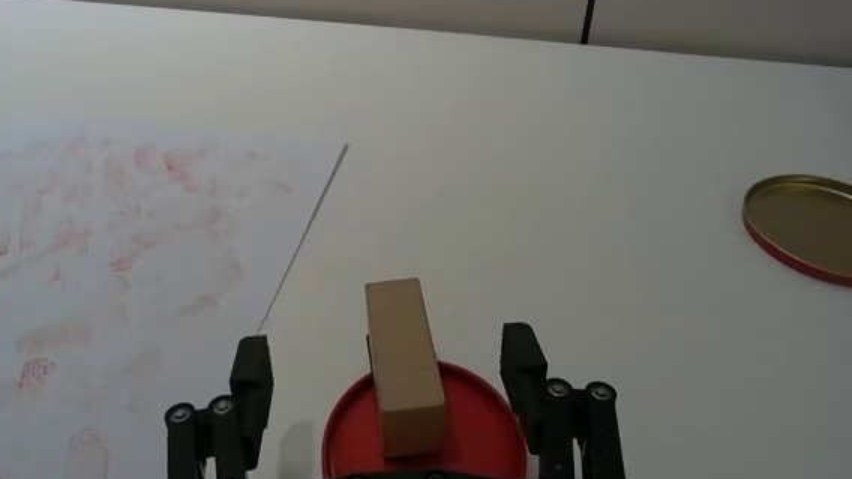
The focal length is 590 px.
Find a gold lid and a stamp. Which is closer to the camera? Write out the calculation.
Gold lid: at (801, 225), depth ≈ 26.8 cm
Stamp: at (399, 364), depth ≈ 17.5 cm
Depths: 17.5 < 26.8
Closer: stamp
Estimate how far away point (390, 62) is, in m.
0.400
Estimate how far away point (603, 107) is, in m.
0.348
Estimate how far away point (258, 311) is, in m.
0.249
